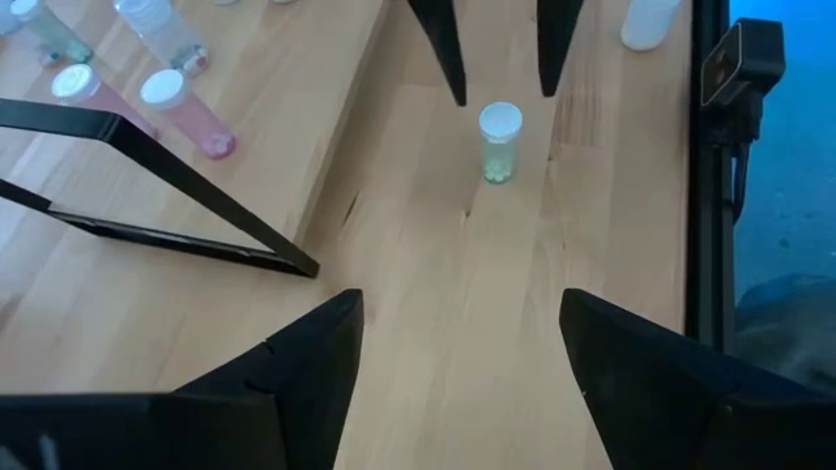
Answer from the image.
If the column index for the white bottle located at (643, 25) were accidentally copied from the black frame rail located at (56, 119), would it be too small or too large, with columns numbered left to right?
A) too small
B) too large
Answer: A
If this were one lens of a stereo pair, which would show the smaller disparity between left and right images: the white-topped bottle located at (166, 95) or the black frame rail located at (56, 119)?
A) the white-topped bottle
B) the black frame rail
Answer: A
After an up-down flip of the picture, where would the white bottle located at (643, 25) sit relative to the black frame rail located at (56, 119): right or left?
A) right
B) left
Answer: A
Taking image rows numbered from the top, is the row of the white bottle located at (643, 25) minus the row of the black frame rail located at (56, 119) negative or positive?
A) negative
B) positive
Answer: A
